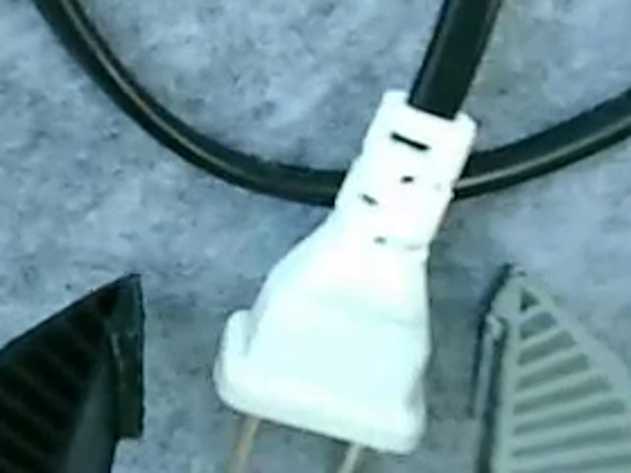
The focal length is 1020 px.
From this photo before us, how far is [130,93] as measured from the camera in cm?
10.5

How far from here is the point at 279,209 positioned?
11.8 centimetres

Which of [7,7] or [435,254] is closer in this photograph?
[7,7]

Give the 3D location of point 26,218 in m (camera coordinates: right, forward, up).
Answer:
(-0.033, 0.115, 0.002)

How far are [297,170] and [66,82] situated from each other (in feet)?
0.089

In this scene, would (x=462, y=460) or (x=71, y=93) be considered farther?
(x=462, y=460)

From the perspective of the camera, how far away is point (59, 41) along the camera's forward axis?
0.339ft

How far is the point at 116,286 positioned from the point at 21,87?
0.086ft

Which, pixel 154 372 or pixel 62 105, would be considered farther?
pixel 154 372

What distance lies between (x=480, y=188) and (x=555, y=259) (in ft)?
0.052

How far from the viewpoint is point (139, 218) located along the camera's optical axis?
0.381 ft

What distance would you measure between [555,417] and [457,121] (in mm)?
30

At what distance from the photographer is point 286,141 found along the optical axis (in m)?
0.113

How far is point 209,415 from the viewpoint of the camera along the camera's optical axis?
0.439ft

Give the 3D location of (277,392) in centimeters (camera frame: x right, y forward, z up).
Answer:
(-0.4, 11.2, -1.7)

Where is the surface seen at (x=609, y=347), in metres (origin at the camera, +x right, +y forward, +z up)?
(0.036, 0.133, -0.013)

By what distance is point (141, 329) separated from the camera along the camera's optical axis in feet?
0.391

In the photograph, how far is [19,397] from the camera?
0.103 meters

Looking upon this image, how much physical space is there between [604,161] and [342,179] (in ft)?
0.096

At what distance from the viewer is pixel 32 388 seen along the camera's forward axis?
10.5 centimetres

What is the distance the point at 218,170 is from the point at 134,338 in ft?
0.073
